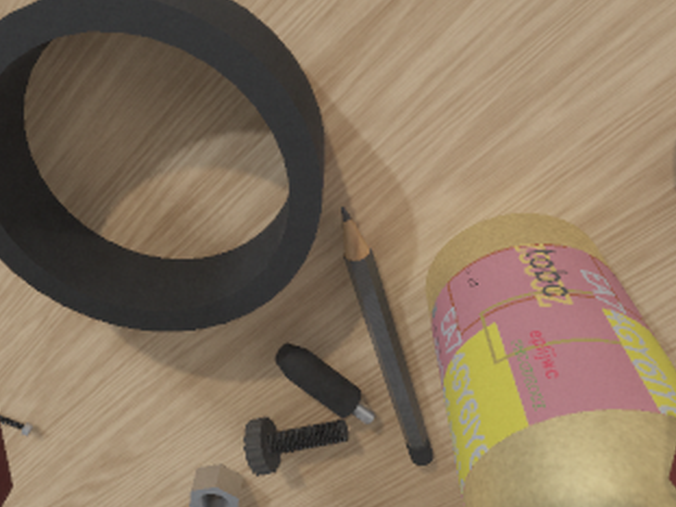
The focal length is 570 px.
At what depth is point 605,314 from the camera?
13.0 centimetres

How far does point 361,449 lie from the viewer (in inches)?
8.91

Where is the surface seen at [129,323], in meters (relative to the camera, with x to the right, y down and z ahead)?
(-0.059, 0.019, 0.157)

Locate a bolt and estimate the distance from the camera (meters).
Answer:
(274, 442), 0.207 meters

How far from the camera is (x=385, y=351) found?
0.184 meters

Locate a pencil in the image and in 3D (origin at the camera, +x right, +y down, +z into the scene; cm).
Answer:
(385, 340), at (1.4, 2.6, 18.1)

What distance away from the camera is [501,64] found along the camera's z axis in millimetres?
138

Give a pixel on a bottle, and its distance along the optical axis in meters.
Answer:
(564,421), 0.110 meters

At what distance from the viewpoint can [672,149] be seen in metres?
0.151

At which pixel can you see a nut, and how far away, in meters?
[216,481], 0.228 meters

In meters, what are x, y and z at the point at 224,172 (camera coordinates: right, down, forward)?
(-0.032, -0.023, 0.156)

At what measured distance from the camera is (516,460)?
11.0cm

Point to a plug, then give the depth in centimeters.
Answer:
[322, 381], 19.0 centimeters

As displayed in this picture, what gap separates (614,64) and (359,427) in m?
0.148

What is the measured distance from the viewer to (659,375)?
0.119m

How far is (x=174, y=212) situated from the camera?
0.164m

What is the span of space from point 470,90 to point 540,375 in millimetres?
69
